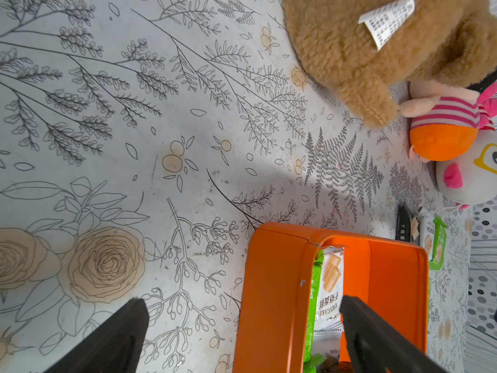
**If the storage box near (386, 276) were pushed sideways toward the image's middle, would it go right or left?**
left

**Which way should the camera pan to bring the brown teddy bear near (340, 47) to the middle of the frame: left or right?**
right

